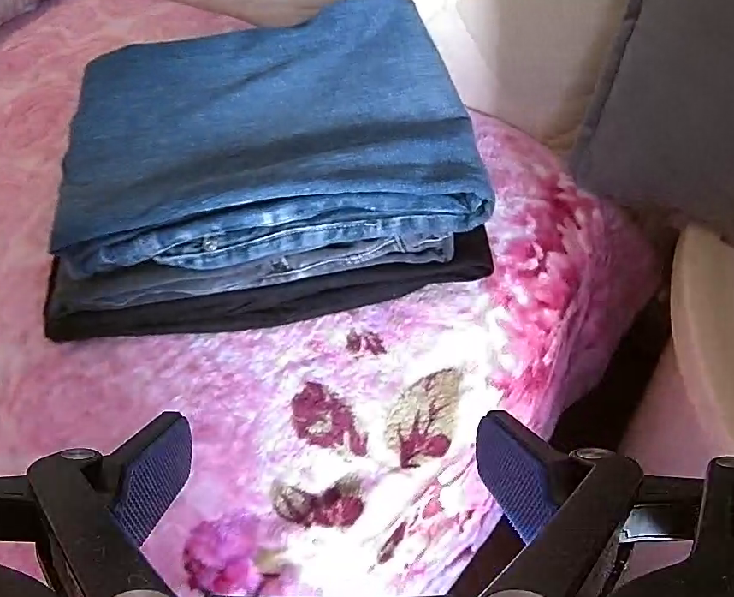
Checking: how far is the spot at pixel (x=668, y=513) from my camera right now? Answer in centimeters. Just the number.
8.6
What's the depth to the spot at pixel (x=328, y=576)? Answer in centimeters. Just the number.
37.3
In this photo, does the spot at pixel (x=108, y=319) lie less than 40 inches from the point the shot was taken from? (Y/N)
Y.
